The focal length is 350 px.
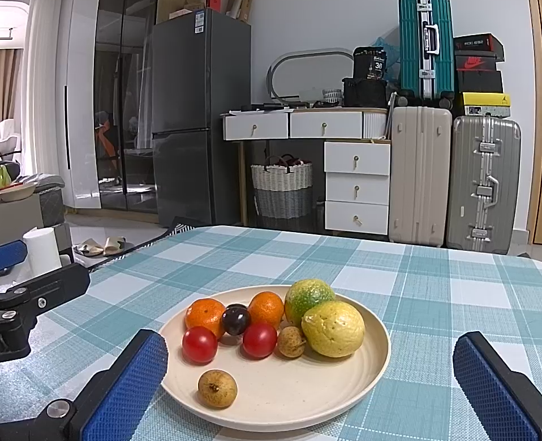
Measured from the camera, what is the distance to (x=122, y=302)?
14.22 inches

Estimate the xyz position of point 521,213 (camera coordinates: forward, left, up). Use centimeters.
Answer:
(158.6, -139.9, 5.7)

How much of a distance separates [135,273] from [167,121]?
1765 mm

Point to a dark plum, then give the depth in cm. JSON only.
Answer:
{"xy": [236, 320], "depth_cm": 27.0}

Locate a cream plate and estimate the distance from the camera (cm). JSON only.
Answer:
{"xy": [340, 407], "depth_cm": 17.5}

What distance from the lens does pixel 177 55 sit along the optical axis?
6.074ft

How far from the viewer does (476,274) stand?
384 mm

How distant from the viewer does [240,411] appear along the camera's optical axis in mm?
203

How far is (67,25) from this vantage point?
92.31 inches

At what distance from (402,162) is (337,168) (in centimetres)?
32.2

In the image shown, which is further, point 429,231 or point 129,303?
point 429,231

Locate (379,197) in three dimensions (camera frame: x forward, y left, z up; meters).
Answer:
(1.607, -0.520, 0.114)

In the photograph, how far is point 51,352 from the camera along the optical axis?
0.857ft

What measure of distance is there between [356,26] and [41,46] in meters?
2.69

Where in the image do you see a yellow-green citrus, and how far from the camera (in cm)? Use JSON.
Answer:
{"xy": [332, 329], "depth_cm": 24.0}

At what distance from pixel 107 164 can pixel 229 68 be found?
1271 millimetres

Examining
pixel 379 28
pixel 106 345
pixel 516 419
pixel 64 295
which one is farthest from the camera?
pixel 379 28

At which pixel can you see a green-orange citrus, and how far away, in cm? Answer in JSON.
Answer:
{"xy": [308, 296], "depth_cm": 28.4}

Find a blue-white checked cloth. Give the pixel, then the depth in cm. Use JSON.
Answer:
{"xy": [436, 277], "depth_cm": 39.1}

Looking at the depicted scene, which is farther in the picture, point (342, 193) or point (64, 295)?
point (342, 193)

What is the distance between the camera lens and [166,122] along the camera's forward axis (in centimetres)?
200.7

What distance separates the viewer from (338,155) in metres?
1.65
